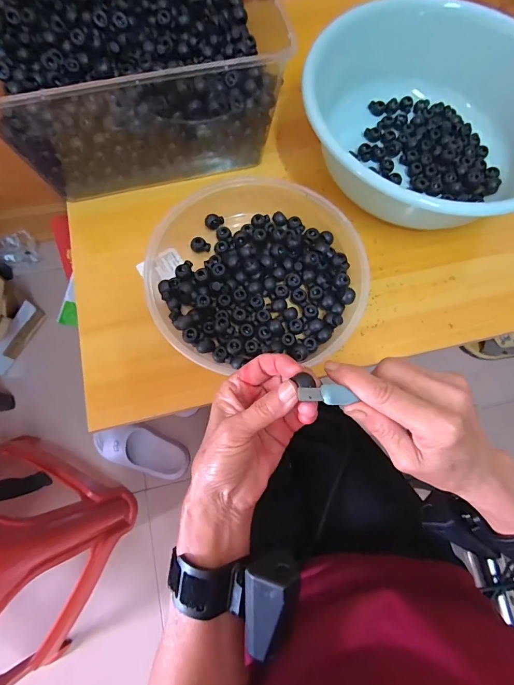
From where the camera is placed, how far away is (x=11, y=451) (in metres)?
0.751

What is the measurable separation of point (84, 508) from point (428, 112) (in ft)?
2.719

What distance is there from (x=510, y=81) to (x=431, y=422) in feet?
1.483

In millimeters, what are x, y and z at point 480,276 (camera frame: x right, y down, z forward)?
(262, -77, 421)

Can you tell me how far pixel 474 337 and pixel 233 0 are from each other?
473 mm

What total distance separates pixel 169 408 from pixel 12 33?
428 mm

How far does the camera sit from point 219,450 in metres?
0.242

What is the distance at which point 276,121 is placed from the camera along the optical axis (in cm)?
48.1

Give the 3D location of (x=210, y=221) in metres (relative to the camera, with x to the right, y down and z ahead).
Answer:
(-0.055, -0.141, 0.417)

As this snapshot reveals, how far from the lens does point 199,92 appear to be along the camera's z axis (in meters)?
0.355

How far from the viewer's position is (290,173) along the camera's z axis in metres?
0.457

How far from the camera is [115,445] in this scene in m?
0.759

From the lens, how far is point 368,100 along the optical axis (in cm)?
47.9

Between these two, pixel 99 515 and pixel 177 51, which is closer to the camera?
pixel 177 51

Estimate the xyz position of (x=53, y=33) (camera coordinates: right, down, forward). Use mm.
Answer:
(-219, -332, 385)

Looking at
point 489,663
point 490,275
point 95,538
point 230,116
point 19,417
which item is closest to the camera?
point 489,663

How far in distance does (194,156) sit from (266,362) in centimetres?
28.3

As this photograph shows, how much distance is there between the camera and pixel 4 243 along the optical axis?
0.957 metres

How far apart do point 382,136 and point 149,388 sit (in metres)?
0.430

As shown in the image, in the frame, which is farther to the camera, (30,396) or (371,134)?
(30,396)

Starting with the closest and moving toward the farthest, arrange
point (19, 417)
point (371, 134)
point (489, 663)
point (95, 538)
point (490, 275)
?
point (489, 663)
point (490, 275)
point (371, 134)
point (95, 538)
point (19, 417)

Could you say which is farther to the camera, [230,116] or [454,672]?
[230,116]

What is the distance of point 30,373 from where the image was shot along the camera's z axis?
0.899m
